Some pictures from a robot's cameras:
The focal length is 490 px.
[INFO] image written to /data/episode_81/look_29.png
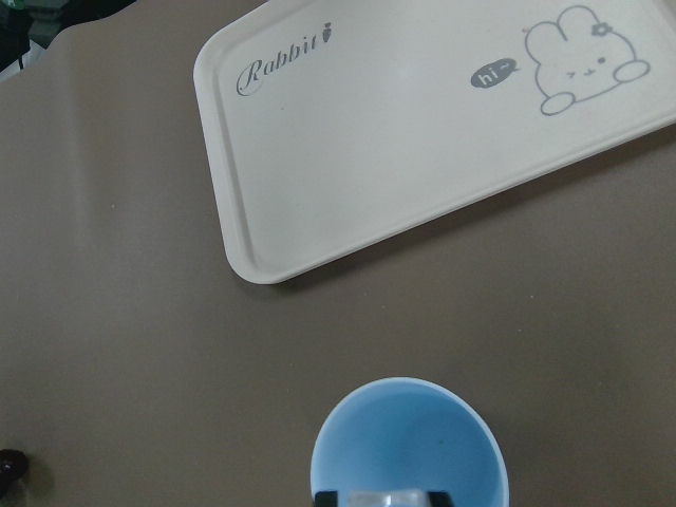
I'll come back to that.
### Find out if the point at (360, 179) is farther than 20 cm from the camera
Yes

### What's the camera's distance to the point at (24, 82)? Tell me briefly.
Estimated at 49.5 cm.

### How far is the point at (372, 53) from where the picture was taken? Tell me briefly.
Approximately 34.1 cm.

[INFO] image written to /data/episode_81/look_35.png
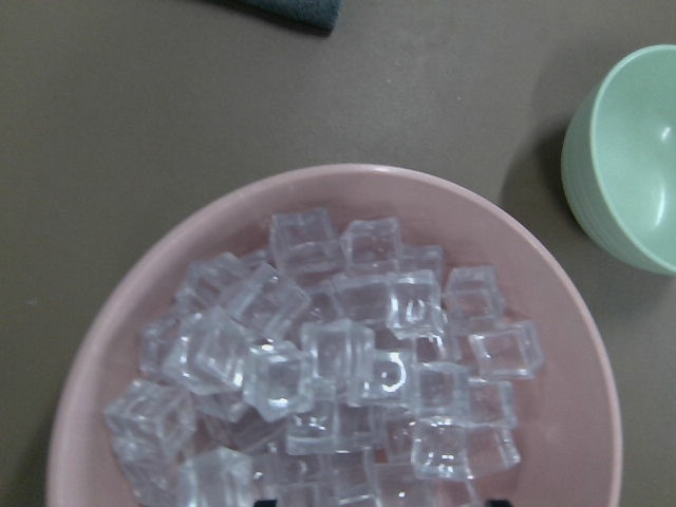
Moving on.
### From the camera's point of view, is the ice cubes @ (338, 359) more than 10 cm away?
Yes

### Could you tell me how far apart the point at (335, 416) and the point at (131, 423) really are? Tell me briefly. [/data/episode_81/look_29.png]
Straight line: 20.4 cm.

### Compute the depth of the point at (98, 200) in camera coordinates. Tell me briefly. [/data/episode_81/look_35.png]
That's 24.6 cm.

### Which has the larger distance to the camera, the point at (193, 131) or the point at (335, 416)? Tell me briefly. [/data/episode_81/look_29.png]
The point at (193, 131) is farther.

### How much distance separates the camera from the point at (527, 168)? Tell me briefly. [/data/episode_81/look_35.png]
I'd say 30.8 cm.

